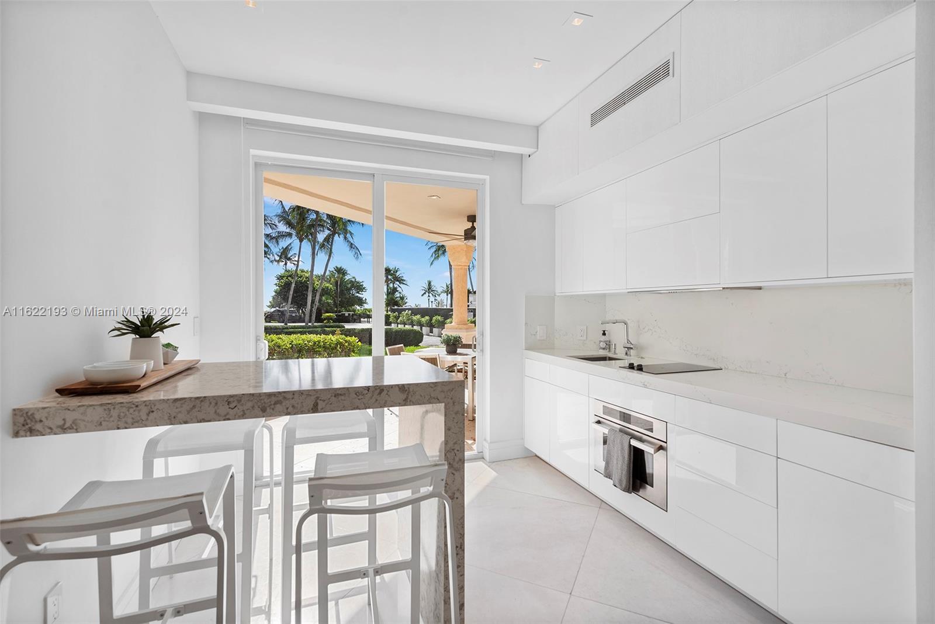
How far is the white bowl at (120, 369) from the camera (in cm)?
142.7
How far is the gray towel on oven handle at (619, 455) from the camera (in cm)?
251.8
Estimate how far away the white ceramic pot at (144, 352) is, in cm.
161.4
